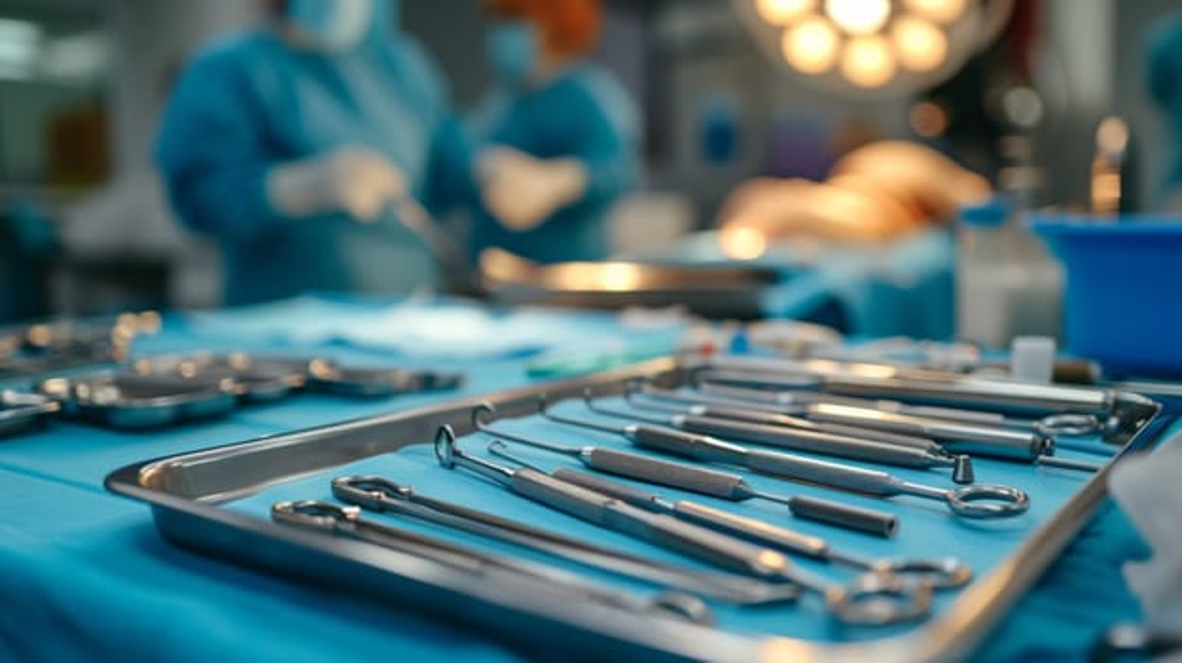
Q1. Which of the surgical clamp with ring handle at pixel (690, 537) or the clear plastic container at pixel (1004, 279) is the shorter distance from the camera?
A. the surgical clamp with ring handle
B. the clear plastic container
A1. A

Q2. In this picture, how far from the camera is the surgical instrument at pixel (817, 468)?
A. 270 millimeters
B. 567 millimeters
C. 391 millimeters
A2. B

Q3. How much jaw opening does the clear plastic container at pixel (1004, 279) require?
A. 79 millimeters
B. 333 millimeters
C. 162 millimeters
D. 683 millimeters
A3. A

Q4. The metal instrument handle at pixel (811, 442) and the surgical clamp with ring handle at pixel (690, 537): distance?
A. 28 millimeters
B. 134 millimeters
C. 13 millimeters
D. 61 millimeters
A4. B

